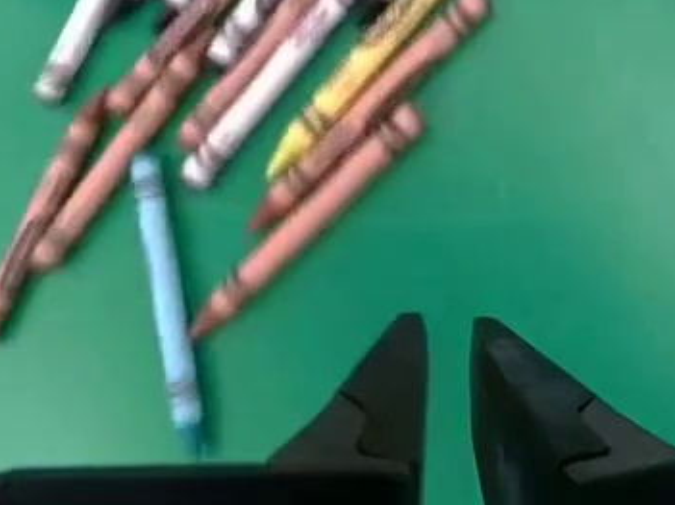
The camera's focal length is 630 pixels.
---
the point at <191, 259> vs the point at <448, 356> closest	the point at <448, 356>
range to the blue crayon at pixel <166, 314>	186 mm
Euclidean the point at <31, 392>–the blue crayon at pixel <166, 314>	59 mm
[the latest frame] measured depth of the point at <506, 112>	163 mm
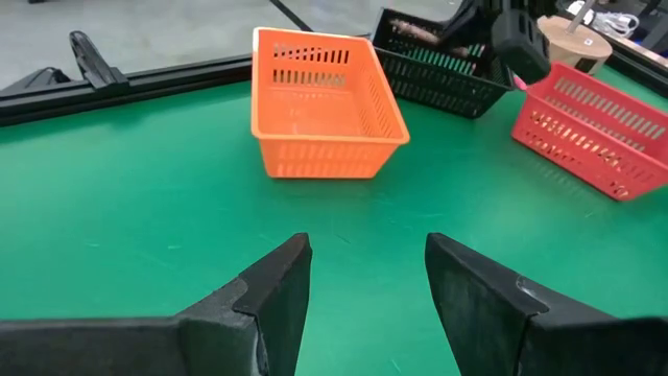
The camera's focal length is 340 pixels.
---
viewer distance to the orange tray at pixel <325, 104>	351 mm
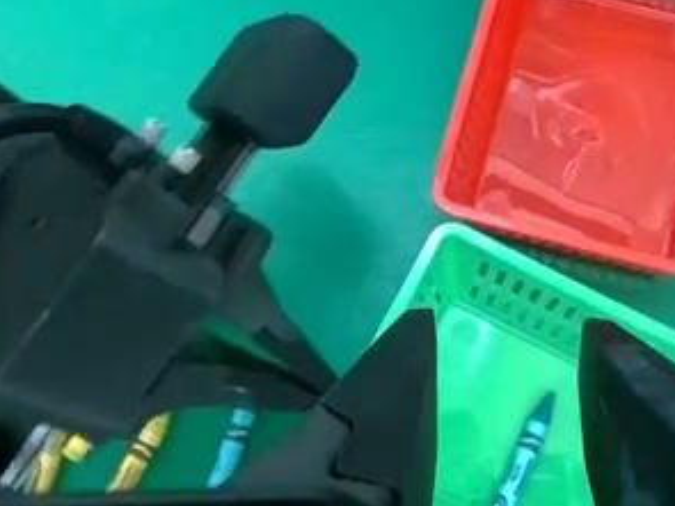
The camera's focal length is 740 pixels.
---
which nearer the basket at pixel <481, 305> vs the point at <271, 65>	the point at <271, 65>
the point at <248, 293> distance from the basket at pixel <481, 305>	100 mm
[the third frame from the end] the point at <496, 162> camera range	163 mm
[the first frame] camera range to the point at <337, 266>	176 mm
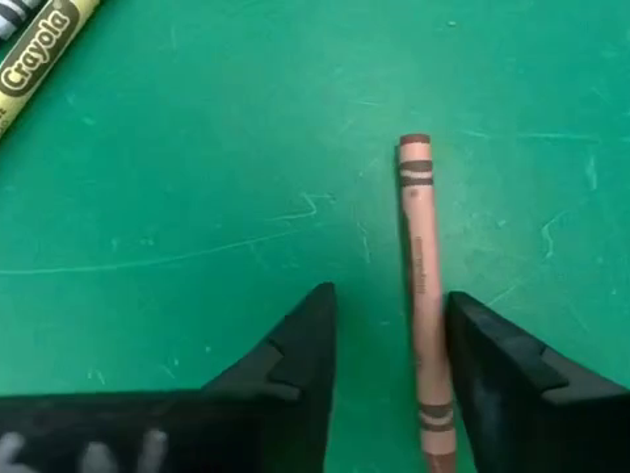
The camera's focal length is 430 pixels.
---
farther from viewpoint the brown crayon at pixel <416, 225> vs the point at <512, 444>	the brown crayon at pixel <416, 225>
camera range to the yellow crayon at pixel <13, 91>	108 mm
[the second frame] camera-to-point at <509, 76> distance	356 mm
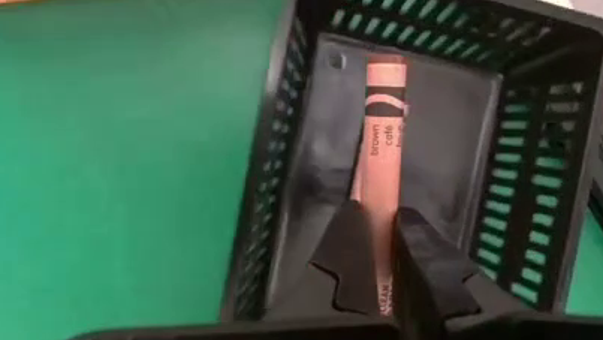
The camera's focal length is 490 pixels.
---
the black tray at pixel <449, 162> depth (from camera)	206 mm
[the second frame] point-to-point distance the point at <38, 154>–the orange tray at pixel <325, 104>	243 mm
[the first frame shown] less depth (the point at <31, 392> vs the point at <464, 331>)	the point at <464, 331>
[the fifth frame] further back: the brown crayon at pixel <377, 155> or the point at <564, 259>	the point at <564, 259>
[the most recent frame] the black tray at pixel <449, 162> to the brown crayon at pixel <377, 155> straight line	119 mm
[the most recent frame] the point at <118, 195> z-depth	201 mm
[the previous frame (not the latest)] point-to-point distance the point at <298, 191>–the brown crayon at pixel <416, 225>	31 mm
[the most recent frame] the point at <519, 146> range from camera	190 mm
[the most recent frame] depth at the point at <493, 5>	155 mm
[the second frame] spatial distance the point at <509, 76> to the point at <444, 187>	150 mm
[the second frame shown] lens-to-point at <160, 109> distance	309 mm
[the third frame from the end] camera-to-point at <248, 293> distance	247 mm
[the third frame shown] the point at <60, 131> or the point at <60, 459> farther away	the point at <60, 459>
